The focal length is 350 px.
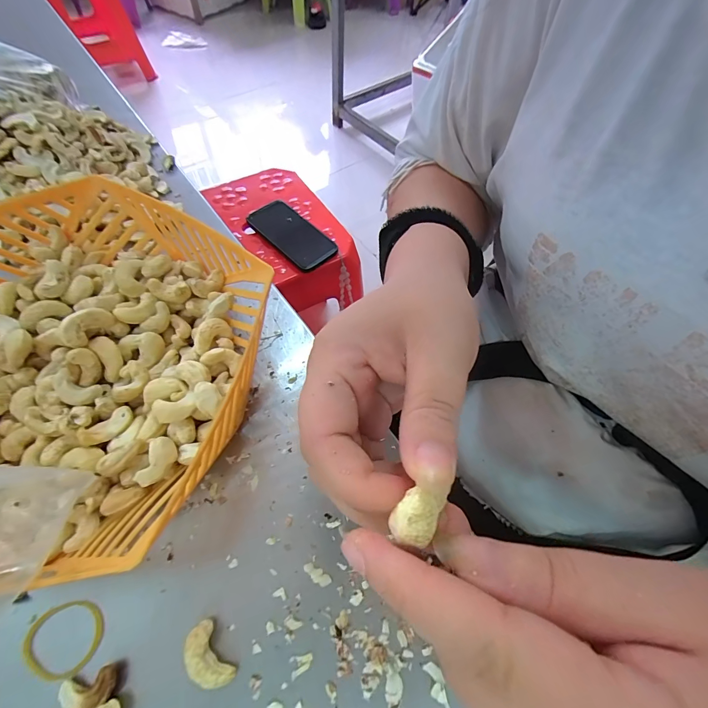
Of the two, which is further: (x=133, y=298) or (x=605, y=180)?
(x=133, y=298)

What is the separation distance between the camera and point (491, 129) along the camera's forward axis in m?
0.20

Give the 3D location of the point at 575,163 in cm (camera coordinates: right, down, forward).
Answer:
(9.5, -8.2, 14.9)

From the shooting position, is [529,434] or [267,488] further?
[529,434]

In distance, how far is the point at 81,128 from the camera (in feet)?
1.02

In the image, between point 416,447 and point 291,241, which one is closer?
point 416,447

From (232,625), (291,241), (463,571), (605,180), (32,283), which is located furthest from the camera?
(291,241)

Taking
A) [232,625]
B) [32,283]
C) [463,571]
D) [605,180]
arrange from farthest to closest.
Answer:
[32,283] > [232,625] > [605,180] > [463,571]

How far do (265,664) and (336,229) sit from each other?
1.931 ft

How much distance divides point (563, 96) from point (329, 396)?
16.7 cm

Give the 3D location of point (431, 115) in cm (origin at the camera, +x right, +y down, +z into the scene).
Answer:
(5.4, -16.7, 24.1)

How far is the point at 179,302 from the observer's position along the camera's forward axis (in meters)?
0.23

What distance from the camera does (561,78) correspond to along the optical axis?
0.505 feet

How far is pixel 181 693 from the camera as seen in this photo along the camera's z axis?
163mm

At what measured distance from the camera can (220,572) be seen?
0.604 ft

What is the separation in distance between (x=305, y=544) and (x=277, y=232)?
1.704ft

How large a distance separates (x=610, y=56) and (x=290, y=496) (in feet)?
0.82

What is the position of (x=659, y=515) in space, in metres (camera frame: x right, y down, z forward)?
(0.190, 0.100, 0.219)

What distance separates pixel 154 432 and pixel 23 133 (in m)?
0.30

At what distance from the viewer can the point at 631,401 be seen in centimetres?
17.1

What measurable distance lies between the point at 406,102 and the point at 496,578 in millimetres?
2582

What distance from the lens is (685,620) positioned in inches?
3.18

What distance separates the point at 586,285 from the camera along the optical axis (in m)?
0.16
